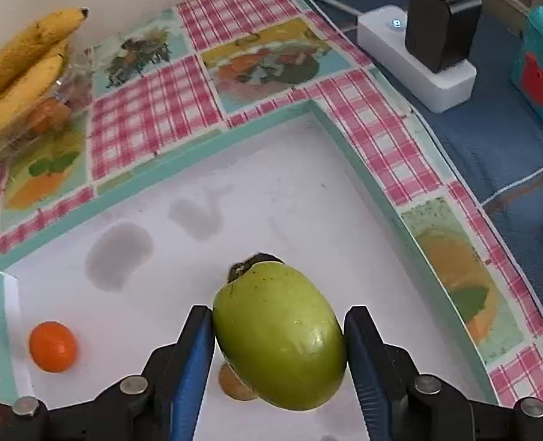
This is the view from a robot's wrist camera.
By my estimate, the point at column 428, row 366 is 189 millimetres from the camera.
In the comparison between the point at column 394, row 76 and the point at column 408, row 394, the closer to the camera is the point at column 408, row 394.
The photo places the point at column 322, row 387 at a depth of 103 millimetres.
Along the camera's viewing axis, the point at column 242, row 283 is 113 millimetres out.
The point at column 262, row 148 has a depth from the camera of 270 millimetres.
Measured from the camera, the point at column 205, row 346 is 104 millimetres away.
